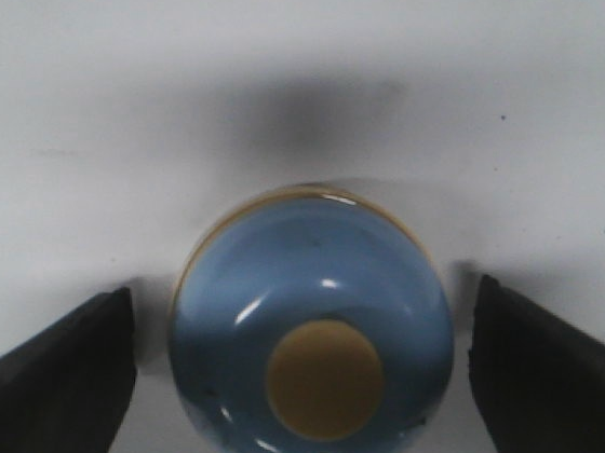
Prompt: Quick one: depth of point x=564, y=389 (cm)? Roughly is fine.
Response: 8 cm.

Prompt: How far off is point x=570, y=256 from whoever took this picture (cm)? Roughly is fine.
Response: 14 cm.

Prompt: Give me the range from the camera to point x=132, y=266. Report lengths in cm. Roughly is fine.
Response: 13 cm.

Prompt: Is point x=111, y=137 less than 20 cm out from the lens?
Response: Yes.

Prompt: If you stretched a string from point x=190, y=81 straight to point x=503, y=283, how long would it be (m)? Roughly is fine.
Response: 0.10 m.

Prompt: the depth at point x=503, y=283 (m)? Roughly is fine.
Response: 0.14 m.

